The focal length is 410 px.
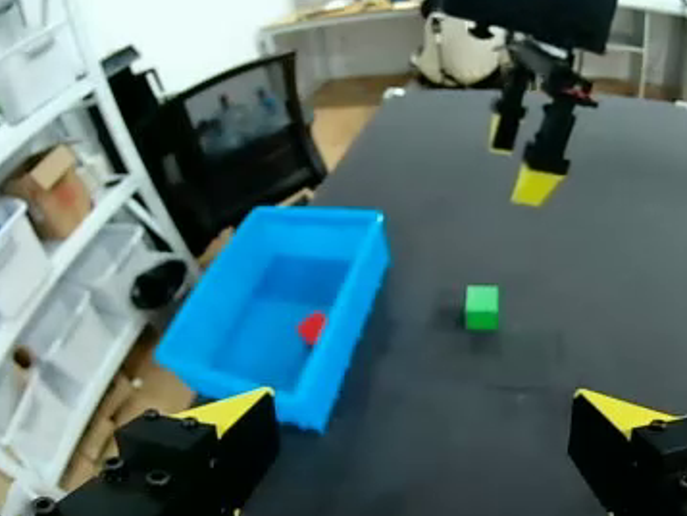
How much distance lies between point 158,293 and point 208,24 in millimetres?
1637

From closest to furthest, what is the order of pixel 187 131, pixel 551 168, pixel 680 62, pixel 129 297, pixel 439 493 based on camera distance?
1. pixel 551 168
2. pixel 439 493
3. pixel 187 131
4. pixel 129 297
5. pixel 680 62

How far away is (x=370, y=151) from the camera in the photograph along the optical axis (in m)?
0.692

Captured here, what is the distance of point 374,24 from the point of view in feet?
9.435

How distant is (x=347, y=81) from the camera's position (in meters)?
3.278

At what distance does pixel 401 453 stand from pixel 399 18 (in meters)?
3.211

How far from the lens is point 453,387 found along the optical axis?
1.101ft

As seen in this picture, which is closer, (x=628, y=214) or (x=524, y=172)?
(x=524, y=172)

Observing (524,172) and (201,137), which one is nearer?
(524,172)

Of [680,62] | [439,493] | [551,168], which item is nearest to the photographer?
[551,168]

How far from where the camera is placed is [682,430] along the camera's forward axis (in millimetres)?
54

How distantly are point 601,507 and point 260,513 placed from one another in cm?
27.1

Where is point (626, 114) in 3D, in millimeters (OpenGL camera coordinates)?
(545, 287, -621)

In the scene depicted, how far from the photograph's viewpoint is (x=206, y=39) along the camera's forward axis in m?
2.070

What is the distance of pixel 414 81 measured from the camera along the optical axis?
286.0 cm

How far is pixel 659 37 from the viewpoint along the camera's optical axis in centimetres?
195.8

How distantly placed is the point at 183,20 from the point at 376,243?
7.122 ft

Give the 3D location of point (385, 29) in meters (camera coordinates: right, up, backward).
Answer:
(0.270, 1.820, -2.879)

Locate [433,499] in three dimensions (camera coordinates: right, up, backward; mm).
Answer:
(60, -186, -266)

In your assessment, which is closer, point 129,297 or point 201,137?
point 201,137

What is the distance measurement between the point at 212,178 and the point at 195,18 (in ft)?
4.584

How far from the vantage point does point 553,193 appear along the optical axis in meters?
0.494

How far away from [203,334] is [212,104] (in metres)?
0.856
